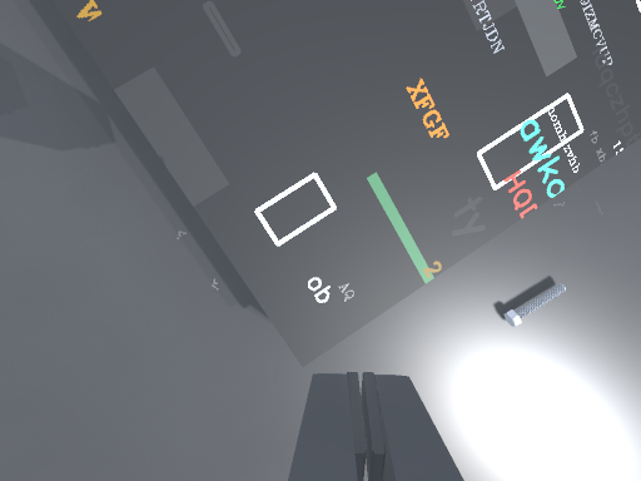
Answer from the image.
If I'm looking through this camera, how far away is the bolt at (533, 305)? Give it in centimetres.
In camera coordinates, the bolt at (533, 305) has a depth of 18.7 centimeters.
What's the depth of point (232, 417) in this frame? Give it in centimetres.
Seen from the camera, point (232, 417) lies at a depth of 17.1 centimeters.
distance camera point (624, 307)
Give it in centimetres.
From the lens, point (624, 307) is about 20.4 centimeters away.
